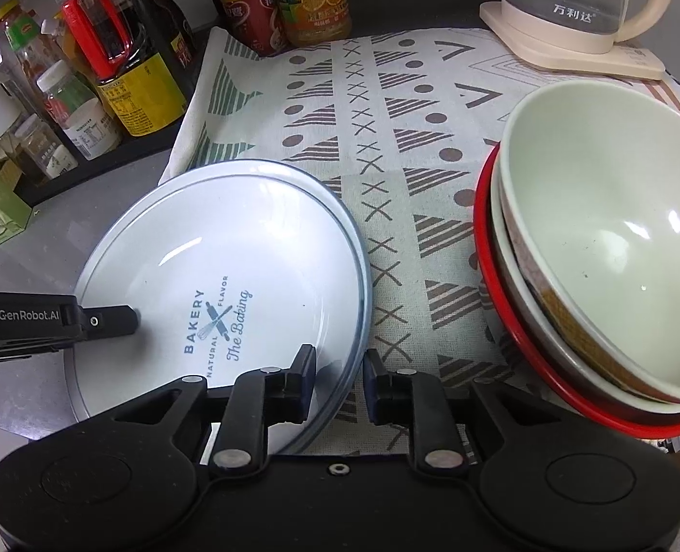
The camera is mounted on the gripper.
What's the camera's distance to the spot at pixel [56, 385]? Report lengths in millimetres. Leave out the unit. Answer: 223
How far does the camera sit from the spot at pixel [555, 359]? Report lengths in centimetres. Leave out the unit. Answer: 9.8
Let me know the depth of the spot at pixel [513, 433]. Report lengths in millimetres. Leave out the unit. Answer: 61
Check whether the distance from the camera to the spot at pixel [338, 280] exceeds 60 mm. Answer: yes
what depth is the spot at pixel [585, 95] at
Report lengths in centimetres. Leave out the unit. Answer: 12.6
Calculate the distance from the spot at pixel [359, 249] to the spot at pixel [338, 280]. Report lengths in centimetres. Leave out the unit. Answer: 1.6
